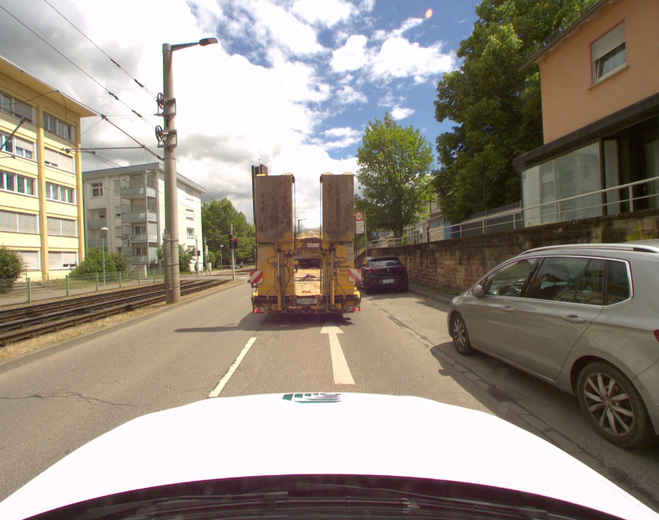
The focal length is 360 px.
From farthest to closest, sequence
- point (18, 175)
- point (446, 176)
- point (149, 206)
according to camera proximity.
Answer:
point (149, 206)
point (18, 175)
point (446, 176)

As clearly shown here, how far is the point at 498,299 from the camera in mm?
4520

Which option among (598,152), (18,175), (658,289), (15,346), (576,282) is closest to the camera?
(658,289)

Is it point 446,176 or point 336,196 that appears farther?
point 446,176

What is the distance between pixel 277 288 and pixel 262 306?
596mm

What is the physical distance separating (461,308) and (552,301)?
1862 mm

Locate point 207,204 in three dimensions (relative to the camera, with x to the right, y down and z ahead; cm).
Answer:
(-2307, -1025, 6550)

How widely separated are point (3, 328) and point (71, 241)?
75.5 ft

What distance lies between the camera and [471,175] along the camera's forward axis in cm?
1543

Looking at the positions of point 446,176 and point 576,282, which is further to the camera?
point 446,176

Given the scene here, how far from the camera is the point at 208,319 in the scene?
9.09m

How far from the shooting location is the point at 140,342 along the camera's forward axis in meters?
6.61

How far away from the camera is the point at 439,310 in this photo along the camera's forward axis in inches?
387

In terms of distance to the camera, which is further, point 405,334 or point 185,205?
point 185,205

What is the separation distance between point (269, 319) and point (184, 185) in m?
46.8

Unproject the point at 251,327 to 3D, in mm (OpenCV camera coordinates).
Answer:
(-1776, 1484, 7885)

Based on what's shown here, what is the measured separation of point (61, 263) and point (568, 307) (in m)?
33.2

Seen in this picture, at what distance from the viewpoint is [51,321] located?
1060 cm

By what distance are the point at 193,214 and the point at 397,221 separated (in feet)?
121

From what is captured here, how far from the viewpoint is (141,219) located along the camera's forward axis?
42222 mm

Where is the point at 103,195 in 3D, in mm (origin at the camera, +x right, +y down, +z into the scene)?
(-30186, -8532, 45590)

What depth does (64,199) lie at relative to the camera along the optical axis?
90.6 ft

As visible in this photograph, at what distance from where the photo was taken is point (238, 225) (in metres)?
65.4
